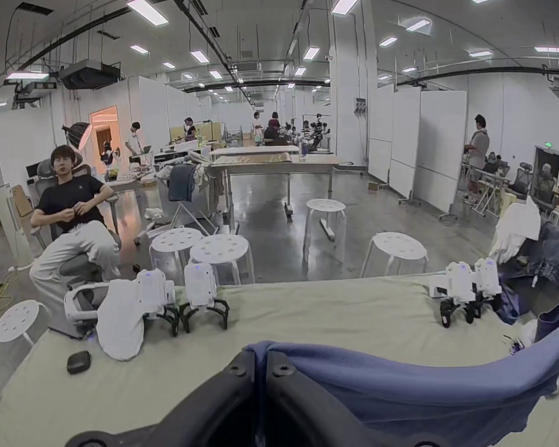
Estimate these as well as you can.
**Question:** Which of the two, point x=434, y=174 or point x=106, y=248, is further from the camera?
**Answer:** point x=434, y=174

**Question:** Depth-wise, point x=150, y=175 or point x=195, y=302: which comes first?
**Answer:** point x=195, y=302

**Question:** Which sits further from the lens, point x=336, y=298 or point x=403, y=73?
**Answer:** point x=403, y=73

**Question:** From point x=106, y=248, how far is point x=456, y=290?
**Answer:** approx. 1.631m

